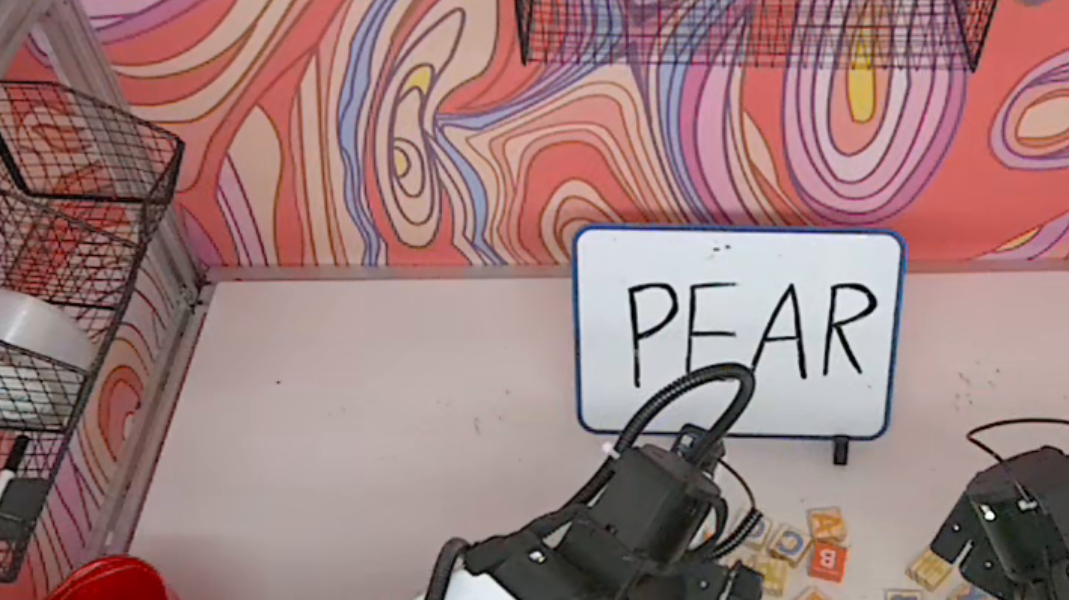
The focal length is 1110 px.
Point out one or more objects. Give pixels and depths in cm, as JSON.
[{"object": "white tape roll in basket", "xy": [36, 358], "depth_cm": 71.4}]
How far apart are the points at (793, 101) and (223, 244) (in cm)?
64.7
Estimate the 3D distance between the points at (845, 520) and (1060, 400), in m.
0.275
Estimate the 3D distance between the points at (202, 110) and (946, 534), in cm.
82.9
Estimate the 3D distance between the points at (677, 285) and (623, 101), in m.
0.227
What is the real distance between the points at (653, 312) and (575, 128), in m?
0.238
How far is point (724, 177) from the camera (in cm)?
117.7
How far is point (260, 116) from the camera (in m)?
1.108
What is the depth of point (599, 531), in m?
0.652
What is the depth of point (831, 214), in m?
1.220
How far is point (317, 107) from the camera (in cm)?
110.4
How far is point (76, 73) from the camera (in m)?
1.034
